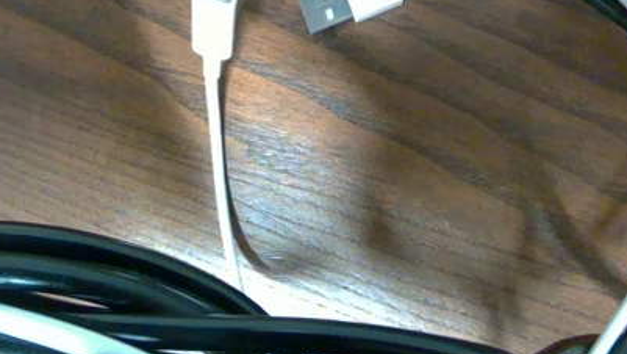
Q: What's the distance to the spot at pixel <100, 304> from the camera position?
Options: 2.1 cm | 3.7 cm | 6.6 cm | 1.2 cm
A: 6.6 cm
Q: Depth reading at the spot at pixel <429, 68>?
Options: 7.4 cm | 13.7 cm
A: 13.7 cm
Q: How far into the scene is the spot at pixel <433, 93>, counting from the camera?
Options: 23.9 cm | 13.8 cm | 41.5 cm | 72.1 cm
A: 13.8 cm
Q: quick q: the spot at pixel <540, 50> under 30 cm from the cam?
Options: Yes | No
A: Yes
